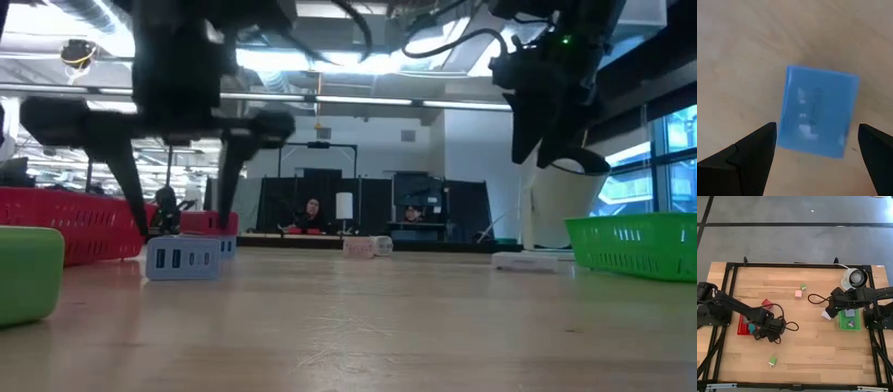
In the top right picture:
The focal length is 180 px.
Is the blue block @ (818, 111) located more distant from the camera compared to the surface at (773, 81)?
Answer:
No.
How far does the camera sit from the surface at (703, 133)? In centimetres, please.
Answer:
15.8 cm from the camera.
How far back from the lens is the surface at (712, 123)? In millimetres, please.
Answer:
Around 155 mm.
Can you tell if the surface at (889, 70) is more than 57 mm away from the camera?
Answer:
Yes.
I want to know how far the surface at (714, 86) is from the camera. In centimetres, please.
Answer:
Maybe 14.7 cm.
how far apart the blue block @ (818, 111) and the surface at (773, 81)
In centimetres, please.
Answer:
About 4.8 cm.
